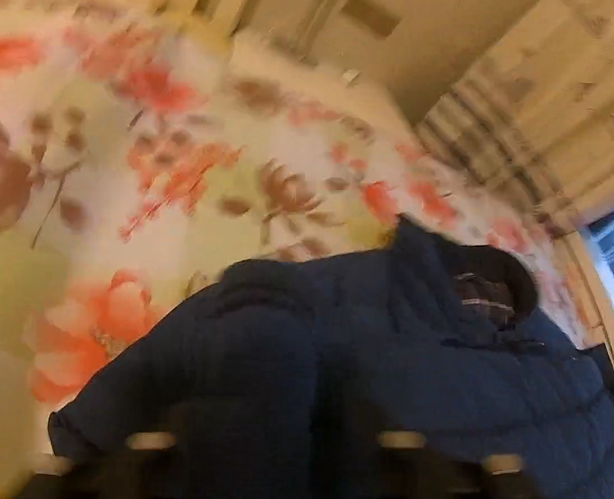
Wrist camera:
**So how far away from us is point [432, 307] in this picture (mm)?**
221

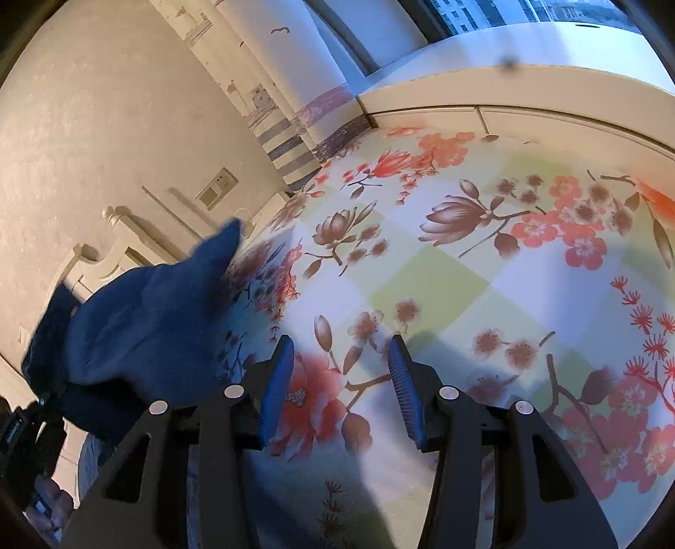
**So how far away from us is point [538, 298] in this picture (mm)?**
96

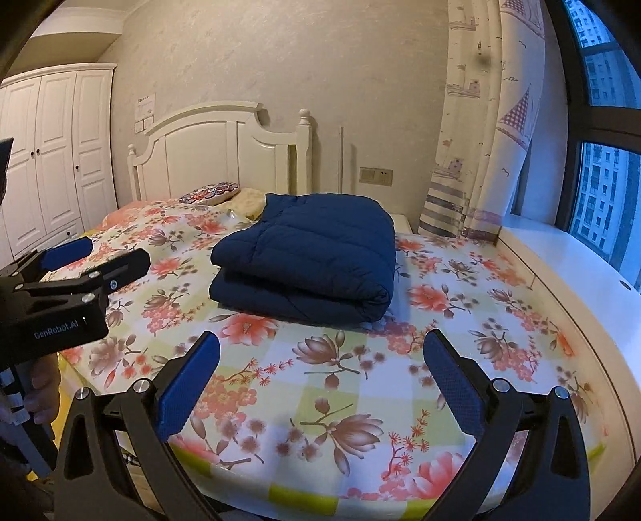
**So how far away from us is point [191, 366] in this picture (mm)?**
80

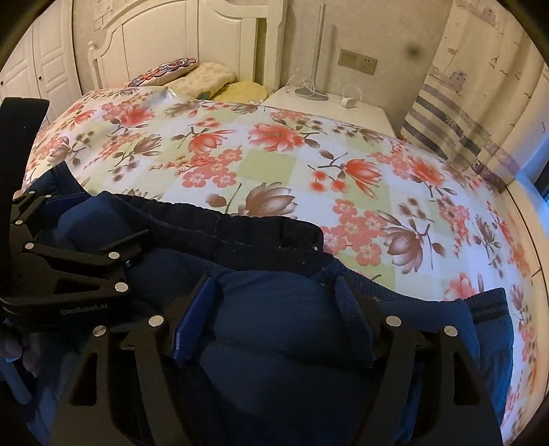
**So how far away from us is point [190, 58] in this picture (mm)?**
694

